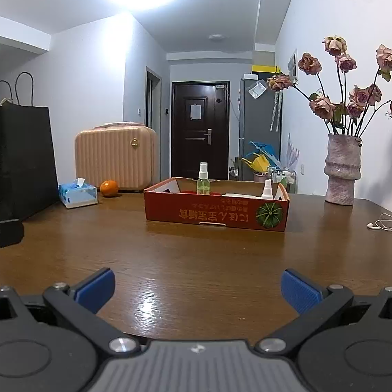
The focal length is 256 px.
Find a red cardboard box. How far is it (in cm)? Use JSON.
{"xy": [215, 211], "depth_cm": 54.3}
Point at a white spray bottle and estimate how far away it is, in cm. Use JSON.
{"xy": [267, 189], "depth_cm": 58.1}
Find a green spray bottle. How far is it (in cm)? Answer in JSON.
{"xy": [202, 179], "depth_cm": 63.0}
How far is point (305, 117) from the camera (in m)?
1.94
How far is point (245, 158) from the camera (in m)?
3.15
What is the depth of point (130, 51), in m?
2.77
